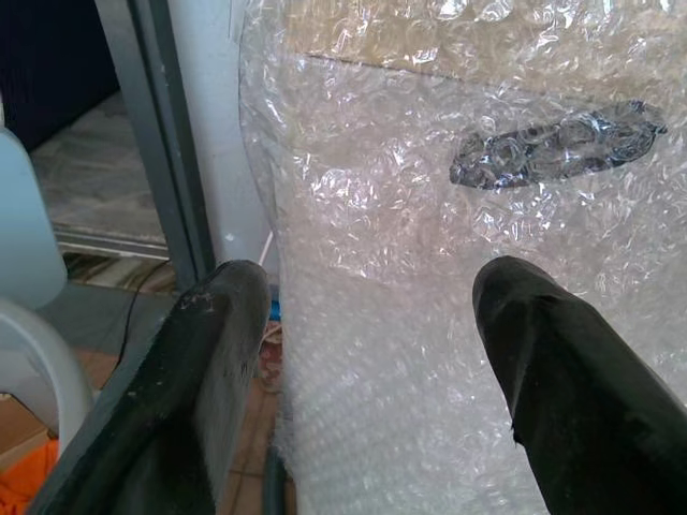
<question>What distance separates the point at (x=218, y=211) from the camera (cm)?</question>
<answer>roughly 90.4 centimeters</answer>
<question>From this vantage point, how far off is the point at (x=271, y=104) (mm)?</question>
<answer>roughly 143 millimeters</answer>
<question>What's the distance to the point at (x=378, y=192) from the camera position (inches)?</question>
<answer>roughly 5.7 inches</answer>
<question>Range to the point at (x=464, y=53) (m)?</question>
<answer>roughly 0.117 meters</answer>
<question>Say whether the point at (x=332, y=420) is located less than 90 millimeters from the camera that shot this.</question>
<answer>no</answer>
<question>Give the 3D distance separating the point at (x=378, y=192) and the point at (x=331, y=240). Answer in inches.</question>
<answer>roughly 1.2 inches</answer>
